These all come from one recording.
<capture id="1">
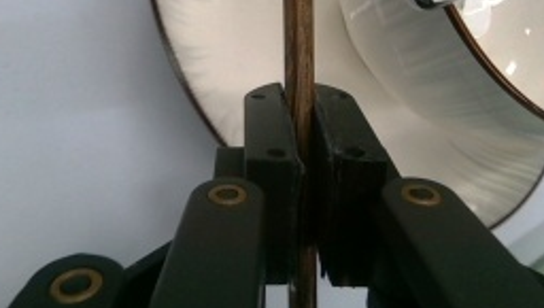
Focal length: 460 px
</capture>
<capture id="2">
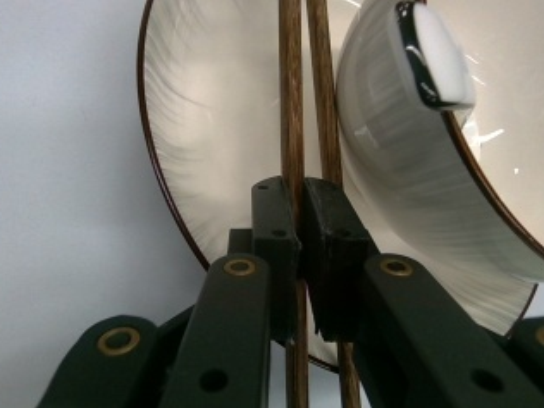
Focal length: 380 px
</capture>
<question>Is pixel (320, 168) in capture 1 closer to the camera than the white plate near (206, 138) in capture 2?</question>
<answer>Yes</answer>
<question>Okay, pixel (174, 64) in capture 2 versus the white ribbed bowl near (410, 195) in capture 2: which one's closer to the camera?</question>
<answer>The white ribbed bowl near (410, 195) in capture 2</answer>
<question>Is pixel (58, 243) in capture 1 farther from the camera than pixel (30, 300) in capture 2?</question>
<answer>Yes</answer>
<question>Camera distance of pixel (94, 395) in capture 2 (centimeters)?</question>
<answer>4.8 cm</answer>
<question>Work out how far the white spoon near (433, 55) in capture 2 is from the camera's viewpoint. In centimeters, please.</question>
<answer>5.7 cm</answer>
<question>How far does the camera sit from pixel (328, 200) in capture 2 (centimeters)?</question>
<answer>9.2 cm</answer>
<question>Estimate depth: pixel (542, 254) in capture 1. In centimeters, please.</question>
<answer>22.3 cm</answer>
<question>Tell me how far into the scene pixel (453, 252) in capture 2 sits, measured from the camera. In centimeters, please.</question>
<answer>10.5 cm</answer>
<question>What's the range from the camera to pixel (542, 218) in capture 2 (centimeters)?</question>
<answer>13.7 cm</answer>
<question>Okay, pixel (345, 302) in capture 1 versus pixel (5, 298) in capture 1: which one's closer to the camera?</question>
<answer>Pixel (5, 298) in capture 1</answer>
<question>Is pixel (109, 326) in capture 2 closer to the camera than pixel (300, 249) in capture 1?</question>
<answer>Yes</answer>
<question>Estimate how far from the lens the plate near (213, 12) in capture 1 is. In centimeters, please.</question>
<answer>15.3 cm</answer>
